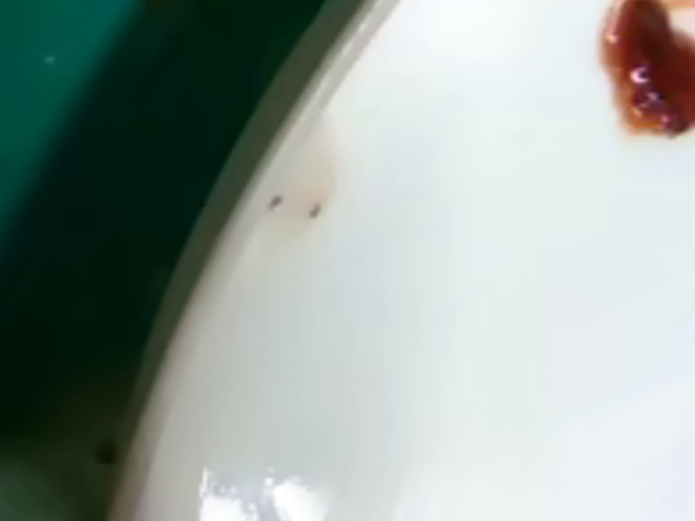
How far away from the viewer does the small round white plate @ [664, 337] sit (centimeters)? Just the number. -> 11.7
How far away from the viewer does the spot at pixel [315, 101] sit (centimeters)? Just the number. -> 9.1
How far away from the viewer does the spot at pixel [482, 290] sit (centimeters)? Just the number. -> 10.5
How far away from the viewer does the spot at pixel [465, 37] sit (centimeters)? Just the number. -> 9.4
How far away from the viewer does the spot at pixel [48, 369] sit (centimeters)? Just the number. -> 9.8
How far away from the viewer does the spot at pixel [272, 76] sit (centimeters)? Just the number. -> 9.2
